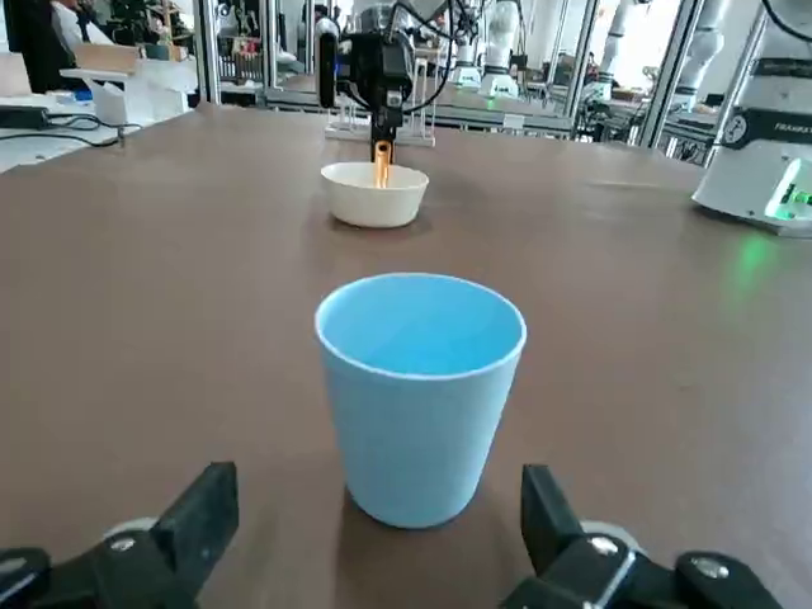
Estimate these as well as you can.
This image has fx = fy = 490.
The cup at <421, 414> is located 22 mm from the end effector's fingertips.
